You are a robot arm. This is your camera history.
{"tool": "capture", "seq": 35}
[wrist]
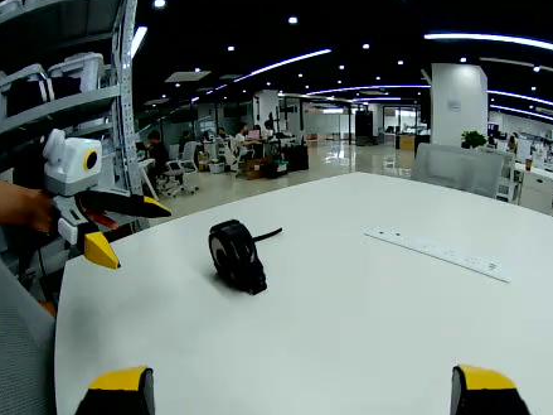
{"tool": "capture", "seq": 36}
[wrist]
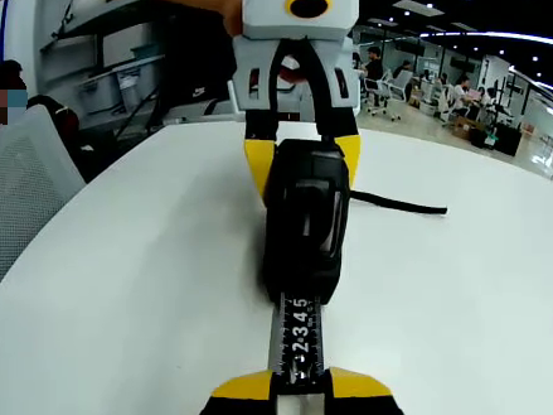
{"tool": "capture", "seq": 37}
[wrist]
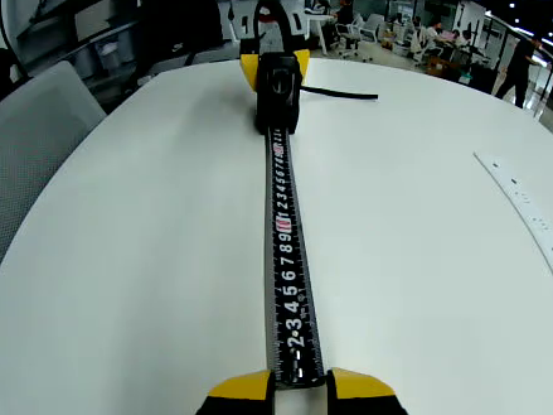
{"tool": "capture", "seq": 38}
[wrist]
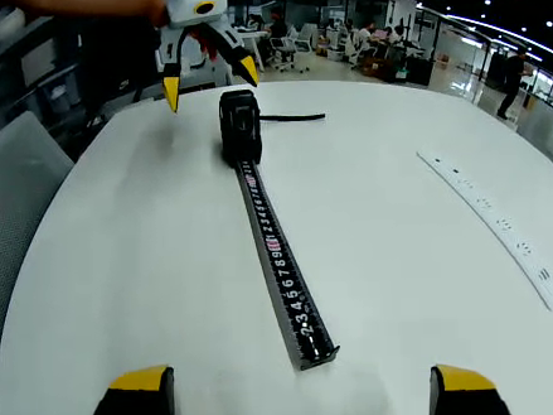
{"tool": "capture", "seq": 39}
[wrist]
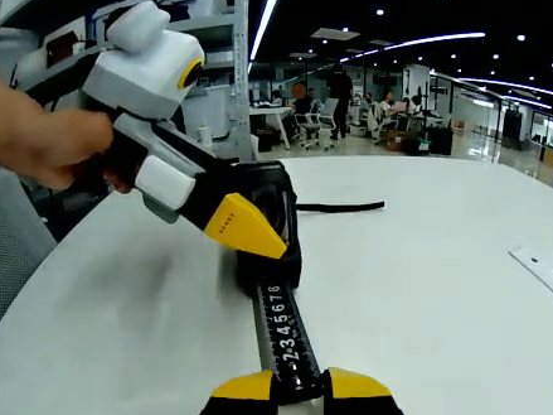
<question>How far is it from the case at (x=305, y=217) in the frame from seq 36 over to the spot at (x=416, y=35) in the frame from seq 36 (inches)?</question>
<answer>249</answer>
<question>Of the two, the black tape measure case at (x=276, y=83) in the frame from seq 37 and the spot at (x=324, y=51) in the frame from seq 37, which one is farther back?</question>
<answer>spot at (x=324, y=51) in the frame from seq 37</answer>
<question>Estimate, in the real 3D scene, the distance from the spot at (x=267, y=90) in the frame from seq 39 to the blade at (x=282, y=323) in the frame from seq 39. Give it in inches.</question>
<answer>249</answer>
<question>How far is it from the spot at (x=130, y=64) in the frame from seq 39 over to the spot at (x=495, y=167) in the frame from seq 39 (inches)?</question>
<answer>35</answer>
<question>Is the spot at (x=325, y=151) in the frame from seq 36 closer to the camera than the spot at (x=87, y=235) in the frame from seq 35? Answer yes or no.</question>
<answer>yes</answer>
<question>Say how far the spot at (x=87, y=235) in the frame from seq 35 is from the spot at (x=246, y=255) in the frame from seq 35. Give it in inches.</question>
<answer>8</answer>
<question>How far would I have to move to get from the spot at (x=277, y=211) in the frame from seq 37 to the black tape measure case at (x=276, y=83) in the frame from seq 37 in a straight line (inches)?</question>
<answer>6</answer>
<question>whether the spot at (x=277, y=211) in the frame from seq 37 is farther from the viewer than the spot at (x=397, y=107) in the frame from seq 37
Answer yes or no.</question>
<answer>no</answer>
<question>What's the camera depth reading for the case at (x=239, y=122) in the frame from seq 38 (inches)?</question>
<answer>12</answer>
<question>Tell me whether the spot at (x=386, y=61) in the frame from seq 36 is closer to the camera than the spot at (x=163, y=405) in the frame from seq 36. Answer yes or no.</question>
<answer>no</answer>
